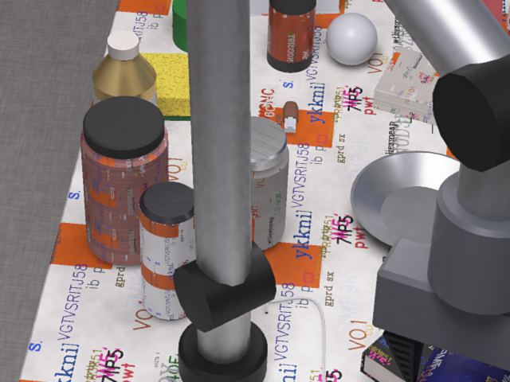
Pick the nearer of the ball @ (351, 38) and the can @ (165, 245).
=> the can
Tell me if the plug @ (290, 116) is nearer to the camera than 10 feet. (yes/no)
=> yes
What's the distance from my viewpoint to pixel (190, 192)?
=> ~4.5 feet
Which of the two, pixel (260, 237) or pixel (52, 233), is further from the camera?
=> pixel (52, 233)
